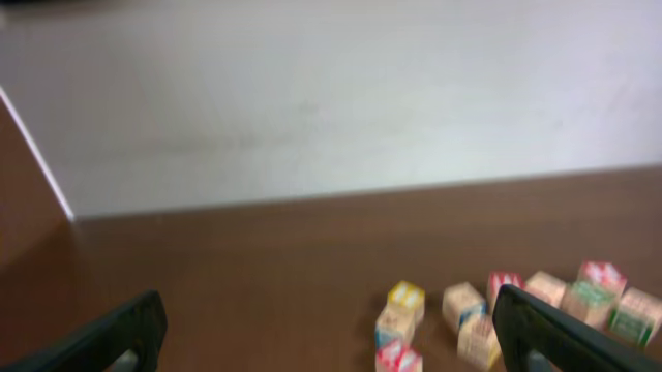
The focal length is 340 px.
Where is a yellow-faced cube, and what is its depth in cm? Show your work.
Location: (405, 295)
Edges: (393, 288), (423, 309)
Size in pixels = sqrt((423 - 393)^2 + (309 - 288)^2) = 37 px
Real size ≈ 3.8 cm
Depth = focal length * real size / size in pixels = 340 * 3.8 / 37 = 34.9 cm
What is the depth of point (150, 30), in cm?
54.5
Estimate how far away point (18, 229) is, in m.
0.59
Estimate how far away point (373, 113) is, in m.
0.60
